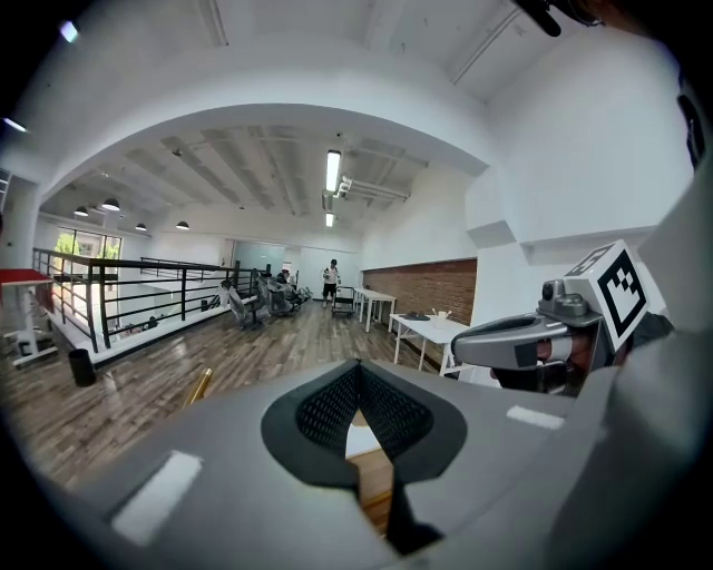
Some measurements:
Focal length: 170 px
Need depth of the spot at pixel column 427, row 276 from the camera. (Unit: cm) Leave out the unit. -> 249.7
